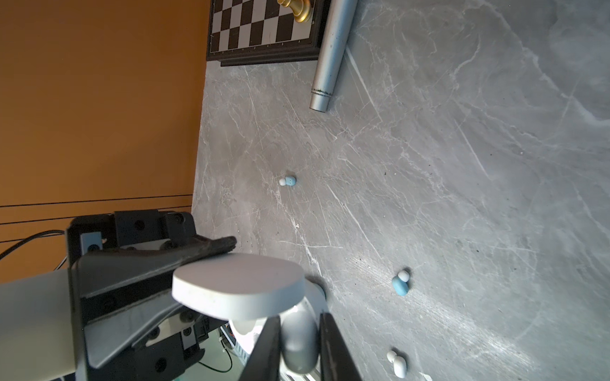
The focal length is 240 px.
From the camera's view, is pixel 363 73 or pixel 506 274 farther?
pixel 363 73

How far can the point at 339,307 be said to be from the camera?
0.359 metres

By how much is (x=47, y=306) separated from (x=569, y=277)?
36.6cm

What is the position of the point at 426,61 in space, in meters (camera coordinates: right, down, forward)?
(0.136, -0.136, 0.269)

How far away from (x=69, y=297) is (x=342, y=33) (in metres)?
0.356

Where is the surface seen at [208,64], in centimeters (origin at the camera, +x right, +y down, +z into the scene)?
(-24.3, -29.6, 58.6)

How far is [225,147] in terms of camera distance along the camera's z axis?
545 mm

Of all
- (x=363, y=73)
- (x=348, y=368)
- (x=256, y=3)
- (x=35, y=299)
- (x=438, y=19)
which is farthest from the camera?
(x=256, y=3)

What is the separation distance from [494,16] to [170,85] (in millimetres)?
654

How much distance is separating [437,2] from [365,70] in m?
0.096

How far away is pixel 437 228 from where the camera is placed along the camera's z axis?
26.8 cm

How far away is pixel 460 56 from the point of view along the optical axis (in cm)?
24.9

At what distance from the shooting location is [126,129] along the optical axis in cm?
56.2

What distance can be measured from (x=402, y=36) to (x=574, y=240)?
0.250m

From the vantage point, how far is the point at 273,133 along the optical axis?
0.438m

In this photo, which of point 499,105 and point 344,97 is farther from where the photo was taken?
point 344,97

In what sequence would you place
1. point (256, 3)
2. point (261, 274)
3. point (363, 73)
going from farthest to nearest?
1. point (256, 3)
2. point (363, 73)
3. point (261, 274)

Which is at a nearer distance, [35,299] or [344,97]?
[35,299]

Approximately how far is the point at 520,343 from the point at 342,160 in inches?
10.12

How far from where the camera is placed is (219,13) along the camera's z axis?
475mm

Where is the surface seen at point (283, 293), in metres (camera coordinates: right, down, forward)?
(-0.008, 0.033, 0.081)

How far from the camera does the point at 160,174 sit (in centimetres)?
64.8

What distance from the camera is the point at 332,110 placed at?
35.3cm
